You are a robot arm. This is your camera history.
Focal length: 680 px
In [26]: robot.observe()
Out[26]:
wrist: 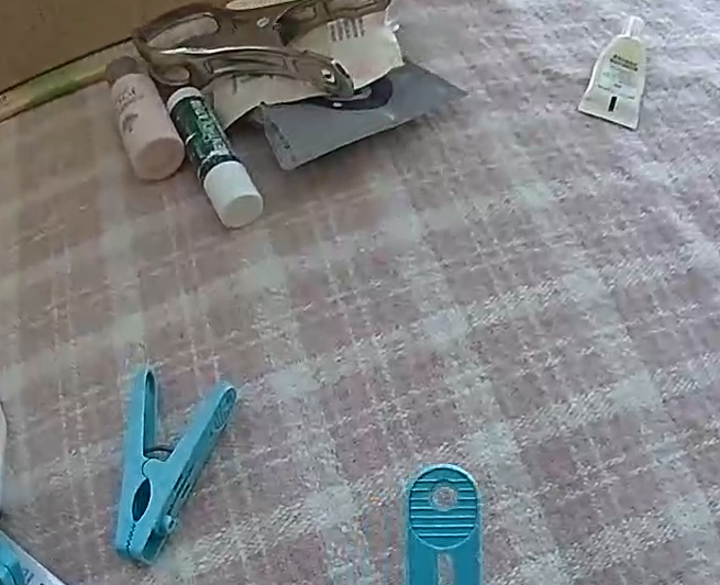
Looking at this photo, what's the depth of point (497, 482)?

It's 177 mm away.

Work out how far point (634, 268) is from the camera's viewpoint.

213 mm or so.

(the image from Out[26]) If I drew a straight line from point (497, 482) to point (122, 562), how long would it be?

I get 108 mm.

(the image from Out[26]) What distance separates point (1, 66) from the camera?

I'd estimate 287 mm.

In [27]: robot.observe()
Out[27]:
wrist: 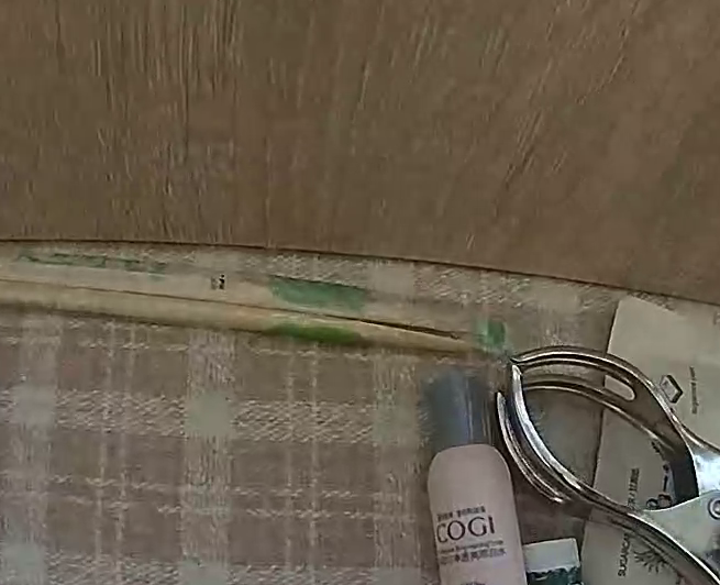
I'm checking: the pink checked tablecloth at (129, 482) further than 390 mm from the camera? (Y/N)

N

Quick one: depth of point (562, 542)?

145 mm or so.

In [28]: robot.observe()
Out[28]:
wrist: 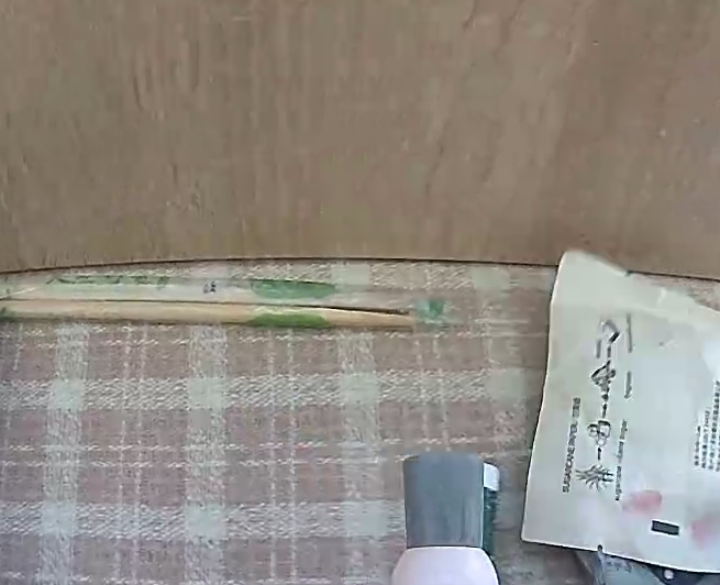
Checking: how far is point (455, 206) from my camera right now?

222 mm from the camera.

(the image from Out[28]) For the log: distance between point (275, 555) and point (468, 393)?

The distance is about 83 mm.

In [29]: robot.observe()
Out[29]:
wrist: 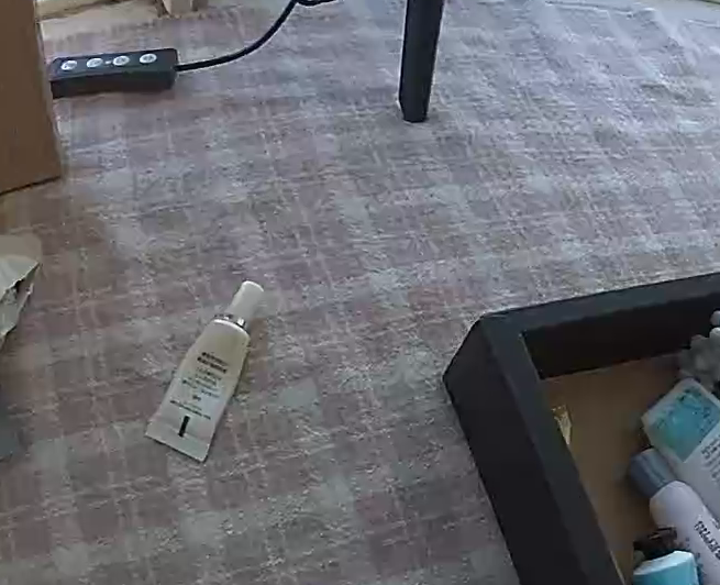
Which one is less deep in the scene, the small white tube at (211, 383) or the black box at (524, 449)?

the black box

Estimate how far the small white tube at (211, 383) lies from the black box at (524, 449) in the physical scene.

approx 120 mm

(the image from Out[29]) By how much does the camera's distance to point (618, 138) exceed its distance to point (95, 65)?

54 mm farther.

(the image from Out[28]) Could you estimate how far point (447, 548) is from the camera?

Depth: 109 mm.

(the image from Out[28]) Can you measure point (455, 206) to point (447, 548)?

Straight line: 135 mm.

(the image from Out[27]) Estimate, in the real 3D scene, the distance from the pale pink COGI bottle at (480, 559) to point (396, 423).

approx 42 mm

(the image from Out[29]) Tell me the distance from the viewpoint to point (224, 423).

I'd estimate 253 mm.

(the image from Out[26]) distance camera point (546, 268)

I'd estimate 214 mm.

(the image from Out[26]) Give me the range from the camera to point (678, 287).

I'd estimate 208 mm.

